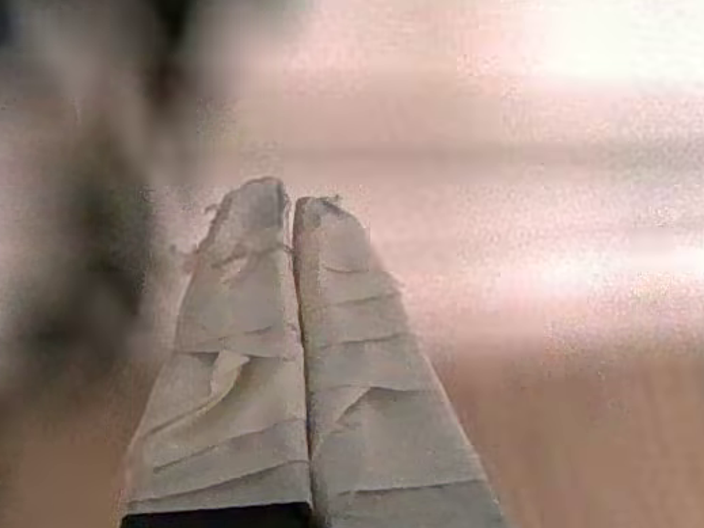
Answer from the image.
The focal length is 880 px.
(1) Which is the more distant of the spot at (688, 496) and the spot at (703, 30)?
Options: the spot at (688, 496) | the spot at (703, 30)
Solution: the spot at (688, 496)
(2) What's the distance to the spot at (663, 103) from the camera position?
Options: 453.8cm | 102.6cm | 215.8cm | 48.8cm
Solution: 48.8cm
(3) Depth reading at the spot at (7, 202)?
Options: 62.2cm | 30.4cm
Solution: 30.4cm
